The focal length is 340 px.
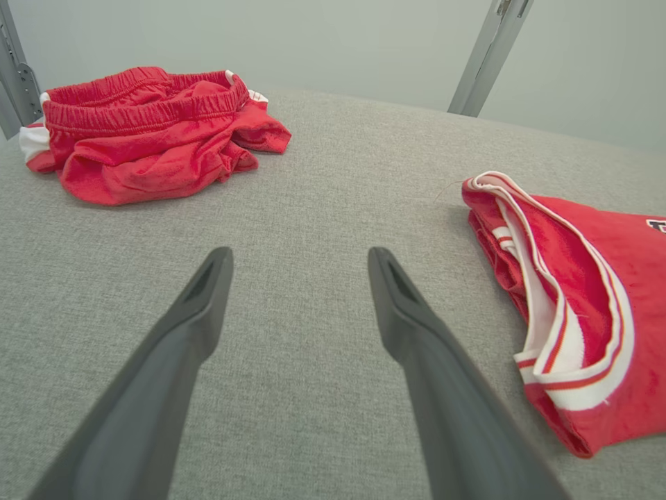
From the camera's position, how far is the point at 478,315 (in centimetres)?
22.4

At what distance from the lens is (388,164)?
321 mm

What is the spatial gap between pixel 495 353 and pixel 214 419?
0.161 meters

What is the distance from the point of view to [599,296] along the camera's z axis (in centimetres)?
22.4

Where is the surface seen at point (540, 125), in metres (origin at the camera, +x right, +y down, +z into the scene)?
(0.477, -0.290, 0.828)

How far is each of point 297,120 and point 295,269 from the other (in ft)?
0.687

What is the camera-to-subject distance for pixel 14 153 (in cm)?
26.1

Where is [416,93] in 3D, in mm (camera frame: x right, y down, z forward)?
(184, -348, 767)

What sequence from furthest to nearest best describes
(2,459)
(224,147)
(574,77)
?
1. (574,77)
2. (224,147)
3. (2,459)

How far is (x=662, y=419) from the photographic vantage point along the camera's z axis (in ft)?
0.649

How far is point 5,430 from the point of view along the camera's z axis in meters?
0.136

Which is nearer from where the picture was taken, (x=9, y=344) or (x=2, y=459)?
(x=2, y=459)

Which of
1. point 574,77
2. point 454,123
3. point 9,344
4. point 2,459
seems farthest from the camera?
point 574,77

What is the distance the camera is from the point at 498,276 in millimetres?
240

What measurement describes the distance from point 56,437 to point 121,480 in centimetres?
14.0

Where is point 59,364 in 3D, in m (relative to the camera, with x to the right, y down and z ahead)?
(-0.138, 0.059, 0.155)

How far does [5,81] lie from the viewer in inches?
23.65

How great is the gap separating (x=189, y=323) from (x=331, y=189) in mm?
217

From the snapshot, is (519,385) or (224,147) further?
(224,147)

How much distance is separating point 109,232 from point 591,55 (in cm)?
93.5

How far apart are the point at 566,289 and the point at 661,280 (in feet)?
0.248

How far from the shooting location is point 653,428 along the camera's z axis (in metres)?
0.197

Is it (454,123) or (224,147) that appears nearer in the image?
(224,147)
